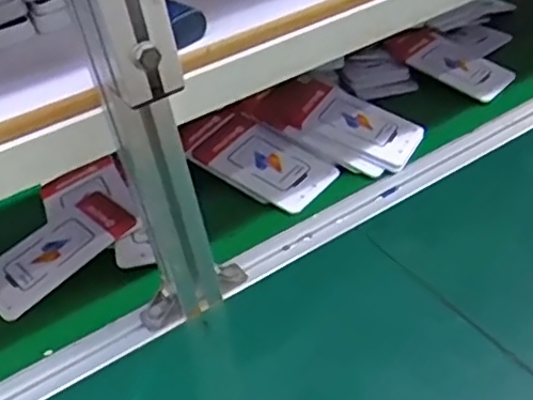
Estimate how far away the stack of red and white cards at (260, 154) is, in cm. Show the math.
Edges: (190, 123), (318, 196)
Physical size ≈ 17.5 cm
Apparent size = √((318 − 190)² + (196 − 123)²) = 147 px
Focal length ≈ 660 px
Depth = focal length × physical size / apparent size = 660 × 17.5 / 147 = 78.6 cm
